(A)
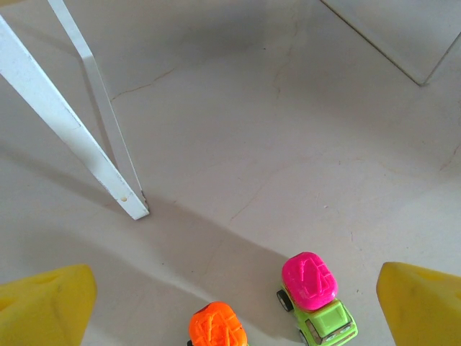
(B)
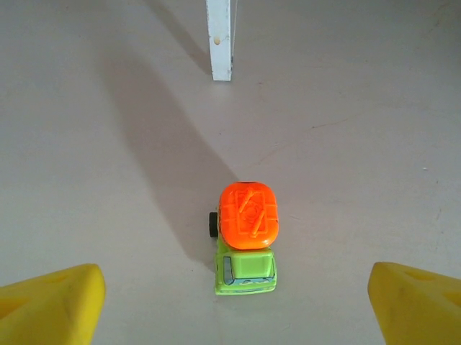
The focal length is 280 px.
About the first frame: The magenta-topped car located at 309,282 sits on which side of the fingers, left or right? right
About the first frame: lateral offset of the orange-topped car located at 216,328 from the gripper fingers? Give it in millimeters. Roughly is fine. 9 left
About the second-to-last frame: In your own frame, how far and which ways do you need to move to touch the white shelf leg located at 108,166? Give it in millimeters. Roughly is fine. 66 left, 10 up, 66 forward
